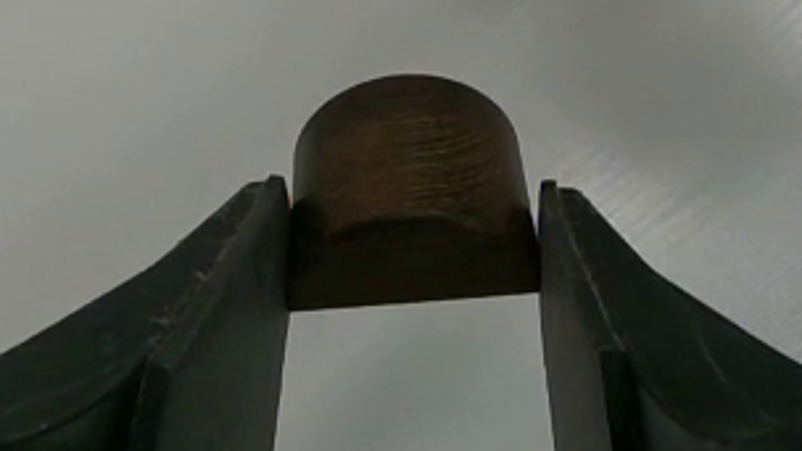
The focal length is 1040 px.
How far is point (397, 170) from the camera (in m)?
0.135
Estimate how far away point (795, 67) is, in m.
0.333
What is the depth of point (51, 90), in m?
0.356
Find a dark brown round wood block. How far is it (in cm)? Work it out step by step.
Location: (407, 162)
Opposite edges: (400, 76), (416, 303)
Apparent size = √((416 - 400)² + (303 - 76)²) = 228 px
True size ≈ 3.2 cm
Depth = focal length × true size / apparent size = 1040 × 3.2 / 228 = 14.6 cm
